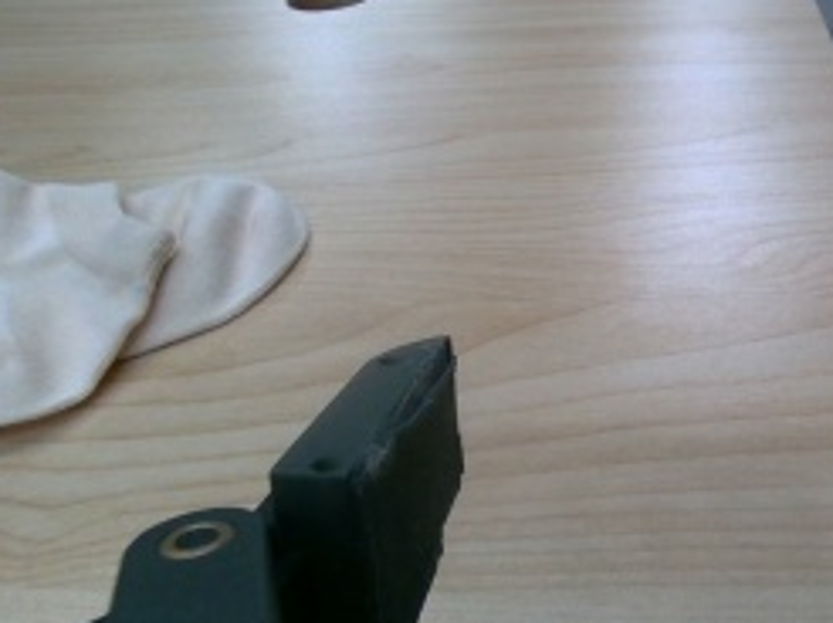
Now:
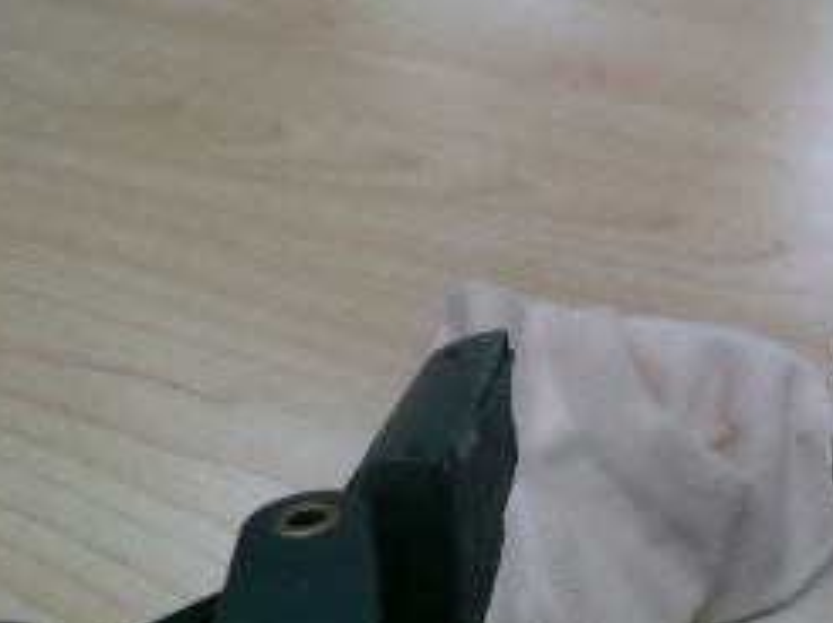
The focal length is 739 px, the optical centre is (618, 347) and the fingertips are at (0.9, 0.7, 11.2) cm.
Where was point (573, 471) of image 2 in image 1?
[55, 270]
